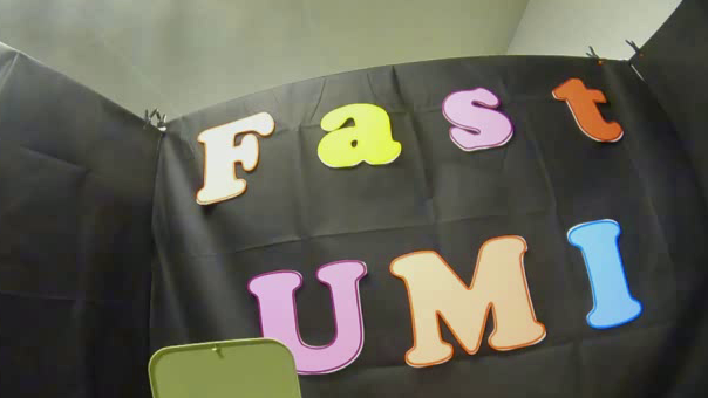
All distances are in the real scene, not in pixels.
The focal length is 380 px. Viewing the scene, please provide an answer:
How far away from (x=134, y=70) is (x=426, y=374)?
8.198ft

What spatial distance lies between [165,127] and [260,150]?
438 millimetres

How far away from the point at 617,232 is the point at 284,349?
84.9 centimetres

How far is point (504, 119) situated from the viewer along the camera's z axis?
0.960 metres

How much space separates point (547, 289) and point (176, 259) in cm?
98.2

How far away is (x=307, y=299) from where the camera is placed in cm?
84.1

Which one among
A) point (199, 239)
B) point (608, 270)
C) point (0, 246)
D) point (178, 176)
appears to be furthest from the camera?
point (178, 176)

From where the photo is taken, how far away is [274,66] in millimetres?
2183

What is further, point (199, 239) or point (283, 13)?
point (283, 13)

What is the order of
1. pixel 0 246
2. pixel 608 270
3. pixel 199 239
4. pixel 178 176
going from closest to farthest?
1. pixel 0 246
2. pixel 608 270
3. pixel 199 239
4. pixel 178 176

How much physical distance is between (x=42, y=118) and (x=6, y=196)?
271 mm

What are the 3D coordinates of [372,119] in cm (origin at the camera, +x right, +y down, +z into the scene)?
(5.5, -25.6, 103.3)

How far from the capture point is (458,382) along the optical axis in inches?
27.72

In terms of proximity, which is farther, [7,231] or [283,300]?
[283,300]

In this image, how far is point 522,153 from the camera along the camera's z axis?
0.908 metres

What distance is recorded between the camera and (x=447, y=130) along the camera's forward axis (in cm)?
97.9

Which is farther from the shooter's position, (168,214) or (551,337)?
(168,214)

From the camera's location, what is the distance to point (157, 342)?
0.851 meters

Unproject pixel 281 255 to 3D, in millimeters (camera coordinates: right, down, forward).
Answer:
(-179, 159, 900)

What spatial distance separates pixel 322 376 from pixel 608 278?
2.455 feet

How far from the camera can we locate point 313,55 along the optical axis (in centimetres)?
214.0

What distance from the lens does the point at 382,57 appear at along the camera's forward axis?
86.36 inches

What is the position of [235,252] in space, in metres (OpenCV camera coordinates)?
(-0.312, 0.153, 0.929)
